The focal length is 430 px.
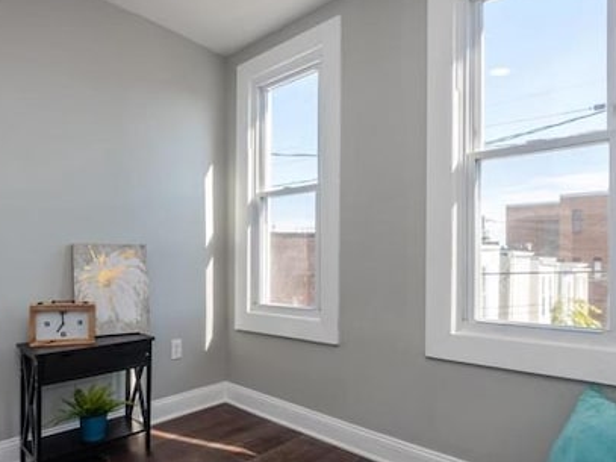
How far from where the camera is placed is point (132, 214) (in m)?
2.61

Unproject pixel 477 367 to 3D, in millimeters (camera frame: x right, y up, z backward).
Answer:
(770, -640, -2106)

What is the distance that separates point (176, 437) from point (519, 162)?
236 centimetres

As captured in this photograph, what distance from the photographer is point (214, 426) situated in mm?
2648

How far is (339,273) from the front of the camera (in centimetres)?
259

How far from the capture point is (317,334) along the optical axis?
265 cm

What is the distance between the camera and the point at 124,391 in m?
2.47

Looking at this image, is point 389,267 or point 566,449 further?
point 389,267

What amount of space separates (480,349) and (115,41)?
8.76ft

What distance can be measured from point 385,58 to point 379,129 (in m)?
0.38

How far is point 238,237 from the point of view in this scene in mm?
3180

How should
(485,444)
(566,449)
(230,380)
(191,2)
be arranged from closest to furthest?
(566,449) < (485,444) < (191,2) < (230,380)

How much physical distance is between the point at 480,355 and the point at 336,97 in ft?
5.24

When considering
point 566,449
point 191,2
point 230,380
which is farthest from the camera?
point 230,380

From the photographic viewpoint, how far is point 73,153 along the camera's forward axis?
7.60 ft

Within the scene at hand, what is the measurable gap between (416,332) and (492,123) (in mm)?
1079

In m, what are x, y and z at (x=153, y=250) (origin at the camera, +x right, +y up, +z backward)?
(-1.03, -0.13, -2.72)

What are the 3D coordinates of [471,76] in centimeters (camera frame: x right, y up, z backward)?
(77, 74, -226)

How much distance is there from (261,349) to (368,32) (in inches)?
82.5

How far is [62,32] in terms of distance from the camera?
231 centimetres

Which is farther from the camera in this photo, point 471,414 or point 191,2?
point 191,2

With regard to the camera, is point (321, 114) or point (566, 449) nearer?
point (566, 449)

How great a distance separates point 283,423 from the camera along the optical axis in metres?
2.75
